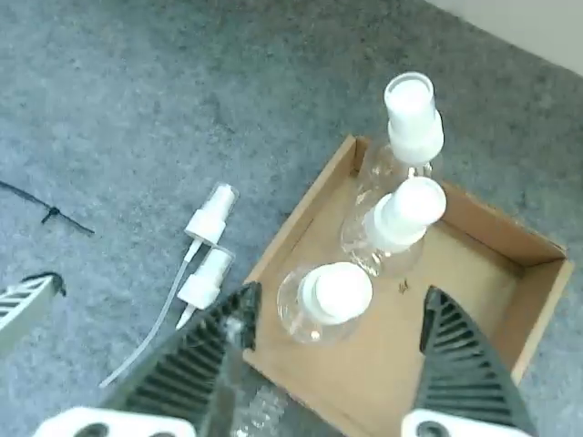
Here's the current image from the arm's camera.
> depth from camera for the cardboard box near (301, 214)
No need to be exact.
Roughly 24 cm.
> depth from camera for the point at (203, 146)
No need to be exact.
Roughly 30 cm.
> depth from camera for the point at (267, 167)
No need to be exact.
Roughly 30 cm.
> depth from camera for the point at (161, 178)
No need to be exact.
Roughly 29 cm.
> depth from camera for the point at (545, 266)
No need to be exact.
Roughly 25 cm.
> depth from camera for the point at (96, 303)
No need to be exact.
Roughly 27 cm.
